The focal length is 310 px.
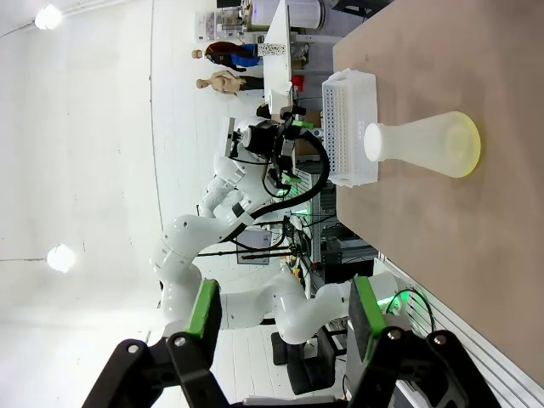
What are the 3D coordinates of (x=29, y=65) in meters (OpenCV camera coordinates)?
(-3.959, -2.327, 3.461)

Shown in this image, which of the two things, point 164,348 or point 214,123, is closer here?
point 164,348

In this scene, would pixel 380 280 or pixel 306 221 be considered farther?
pixel 306 221

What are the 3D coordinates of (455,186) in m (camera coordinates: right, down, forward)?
(0.302, -0.038, 0.451)

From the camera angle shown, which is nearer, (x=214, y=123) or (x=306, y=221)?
(x=306, y=221)

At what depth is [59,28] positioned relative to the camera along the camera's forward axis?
3.44 metres

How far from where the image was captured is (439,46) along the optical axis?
42.9cm

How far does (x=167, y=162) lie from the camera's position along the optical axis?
4.37 m

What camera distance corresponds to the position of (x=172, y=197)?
4503 mm

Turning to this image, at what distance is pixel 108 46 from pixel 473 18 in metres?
4.92

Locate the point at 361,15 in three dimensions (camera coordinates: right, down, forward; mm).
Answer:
(697, -1525, 2028)

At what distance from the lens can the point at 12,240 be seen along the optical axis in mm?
3976

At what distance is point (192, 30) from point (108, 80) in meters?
1.47

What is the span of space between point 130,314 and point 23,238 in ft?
8.30

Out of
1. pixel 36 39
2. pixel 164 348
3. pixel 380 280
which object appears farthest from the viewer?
pixel 36 39

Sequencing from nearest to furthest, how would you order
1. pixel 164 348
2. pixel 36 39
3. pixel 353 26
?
pixel 164 348 < pixel 353 26 < pixel 36 39

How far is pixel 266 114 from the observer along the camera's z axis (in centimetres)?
237.6

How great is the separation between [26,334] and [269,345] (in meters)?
3.38

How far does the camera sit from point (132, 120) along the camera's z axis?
13.464 ft

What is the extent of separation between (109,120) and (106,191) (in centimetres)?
109.2

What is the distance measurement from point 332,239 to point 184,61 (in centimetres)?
344.7

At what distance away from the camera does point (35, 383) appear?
7.494 ft

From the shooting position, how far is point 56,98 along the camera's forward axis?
3.74 metres
